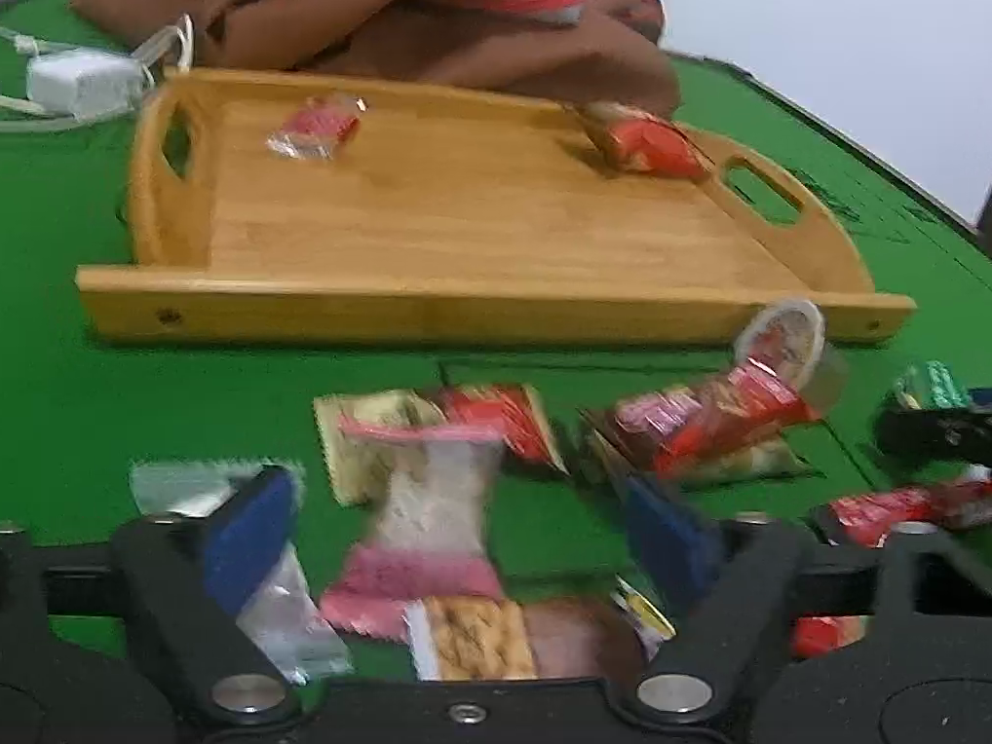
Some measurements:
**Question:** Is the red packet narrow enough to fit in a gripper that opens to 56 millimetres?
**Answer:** Yes

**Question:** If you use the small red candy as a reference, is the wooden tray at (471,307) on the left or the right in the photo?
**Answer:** right

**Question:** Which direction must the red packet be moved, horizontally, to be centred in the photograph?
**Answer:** left

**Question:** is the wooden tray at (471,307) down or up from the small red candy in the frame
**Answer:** down

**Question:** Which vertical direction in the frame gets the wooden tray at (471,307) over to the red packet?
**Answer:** up

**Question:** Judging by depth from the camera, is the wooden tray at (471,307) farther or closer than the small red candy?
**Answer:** closer

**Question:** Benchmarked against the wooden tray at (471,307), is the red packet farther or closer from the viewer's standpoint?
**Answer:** farther

